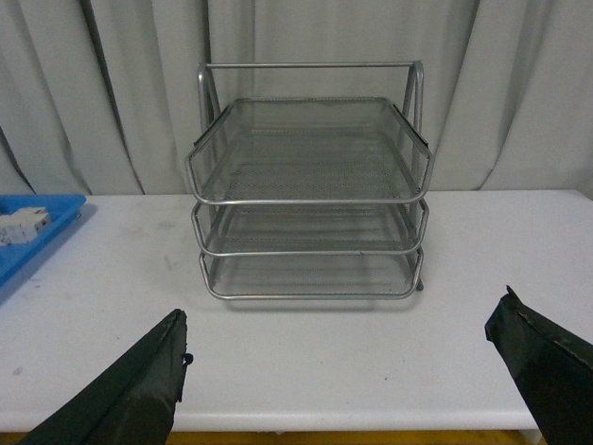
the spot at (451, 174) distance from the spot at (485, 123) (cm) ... 11
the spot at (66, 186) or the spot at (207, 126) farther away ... spot at (66, 186)
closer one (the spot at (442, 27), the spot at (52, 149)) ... spot at (442, 27)
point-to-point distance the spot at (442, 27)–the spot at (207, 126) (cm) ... 40
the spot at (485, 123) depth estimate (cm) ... 67
